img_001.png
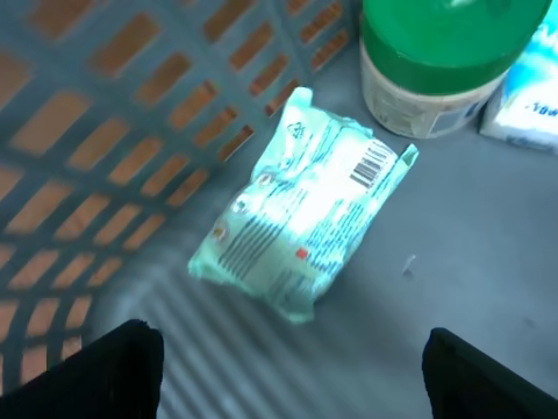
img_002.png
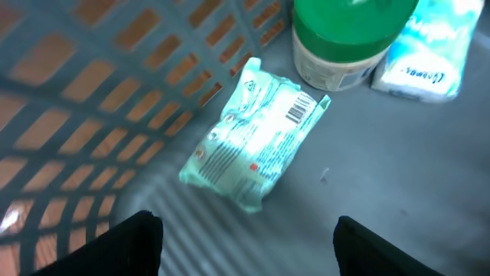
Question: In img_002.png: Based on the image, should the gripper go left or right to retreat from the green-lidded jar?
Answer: left

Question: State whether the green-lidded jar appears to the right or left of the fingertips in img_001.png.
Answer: right

